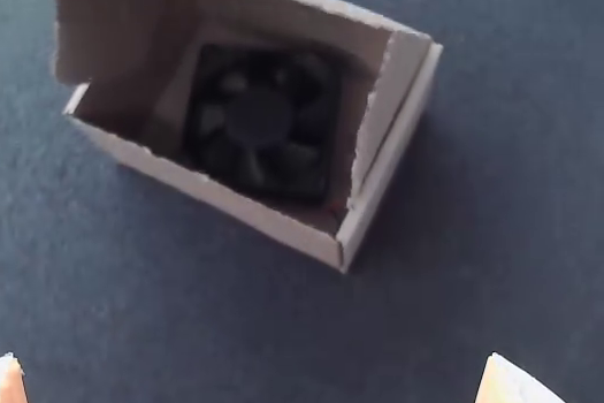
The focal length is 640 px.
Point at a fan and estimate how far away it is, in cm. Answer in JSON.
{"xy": [260, 126], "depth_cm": 36.9}
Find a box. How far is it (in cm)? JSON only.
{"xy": [129, 42], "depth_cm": 34.9}
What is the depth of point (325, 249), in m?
0.342
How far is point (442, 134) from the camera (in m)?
0.393
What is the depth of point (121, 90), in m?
0.370
